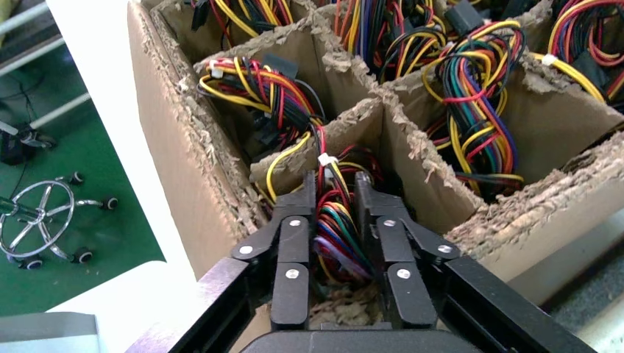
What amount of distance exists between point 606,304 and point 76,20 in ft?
3.266

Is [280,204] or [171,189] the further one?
[171,189]

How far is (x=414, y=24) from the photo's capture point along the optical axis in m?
0.218

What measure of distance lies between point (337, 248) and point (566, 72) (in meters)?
0.163

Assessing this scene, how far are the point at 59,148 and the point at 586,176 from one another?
205.1 cm

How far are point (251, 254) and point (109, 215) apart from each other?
5.301 feet

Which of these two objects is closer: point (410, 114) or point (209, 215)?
point (209, 215)

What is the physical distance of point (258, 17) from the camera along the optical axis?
22.4 centimetres

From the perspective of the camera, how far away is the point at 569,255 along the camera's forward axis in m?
0.312

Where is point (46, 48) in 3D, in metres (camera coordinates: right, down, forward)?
(-1.039, -0.510, 1.236)

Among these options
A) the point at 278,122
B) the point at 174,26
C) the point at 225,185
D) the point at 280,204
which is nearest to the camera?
the point at 280,204

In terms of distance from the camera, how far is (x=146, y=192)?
0.502 metres

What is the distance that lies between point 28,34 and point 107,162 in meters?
0.585

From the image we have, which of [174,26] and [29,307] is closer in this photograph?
[174,26]

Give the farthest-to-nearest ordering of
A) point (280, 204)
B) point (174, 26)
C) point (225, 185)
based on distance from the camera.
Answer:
point (174, 26) → point (225, 185) → point (280, 204)

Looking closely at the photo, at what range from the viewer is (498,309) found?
75 millimetres

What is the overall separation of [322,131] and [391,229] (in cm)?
9.2

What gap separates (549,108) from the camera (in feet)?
0.623

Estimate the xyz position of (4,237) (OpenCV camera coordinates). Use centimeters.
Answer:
(-132.1, 24.5, 136.0)

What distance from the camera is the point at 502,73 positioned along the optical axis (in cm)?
18.7

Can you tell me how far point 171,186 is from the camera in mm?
232

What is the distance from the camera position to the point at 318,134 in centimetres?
18.4

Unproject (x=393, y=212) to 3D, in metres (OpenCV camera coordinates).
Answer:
(0.029, 0.012, 0.118)
